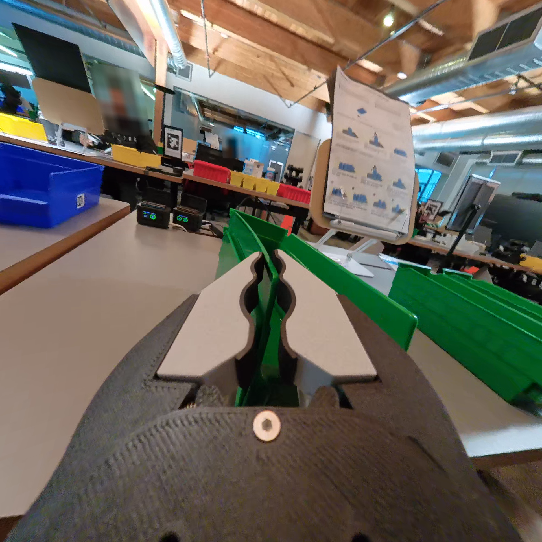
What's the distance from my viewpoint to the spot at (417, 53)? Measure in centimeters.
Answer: Approximately 392.2 cm
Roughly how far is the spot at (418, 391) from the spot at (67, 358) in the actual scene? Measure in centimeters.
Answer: Approximately 28.5 cm
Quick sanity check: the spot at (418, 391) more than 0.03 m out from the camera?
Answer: Yes
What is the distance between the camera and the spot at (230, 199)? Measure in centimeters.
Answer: Approximately 202.2 cm
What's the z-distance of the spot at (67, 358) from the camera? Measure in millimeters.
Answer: Approximately 216 mm
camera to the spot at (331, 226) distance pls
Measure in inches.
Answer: Approximately 23.7 in
